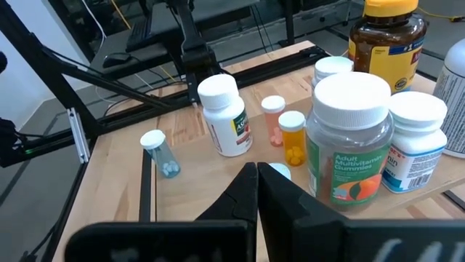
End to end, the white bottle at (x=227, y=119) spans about 10 centimetres.
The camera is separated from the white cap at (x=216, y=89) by 25 centimetres.
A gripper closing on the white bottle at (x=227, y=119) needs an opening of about 5 centimetres.
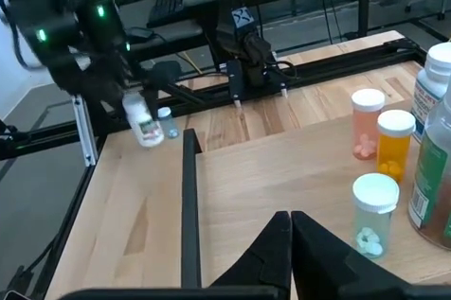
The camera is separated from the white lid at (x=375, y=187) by 18 centimetres.
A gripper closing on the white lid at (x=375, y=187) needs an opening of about 3 centimetres.
